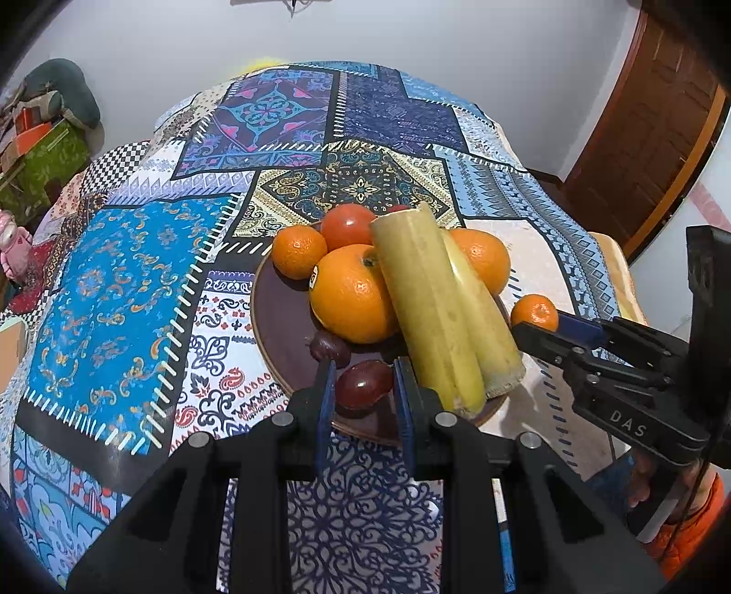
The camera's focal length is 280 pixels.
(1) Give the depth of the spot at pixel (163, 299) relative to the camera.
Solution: 6.7 in
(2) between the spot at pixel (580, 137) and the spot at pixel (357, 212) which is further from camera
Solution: the spot at pixel (580, 137)
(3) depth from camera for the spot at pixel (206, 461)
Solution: 2.2 in
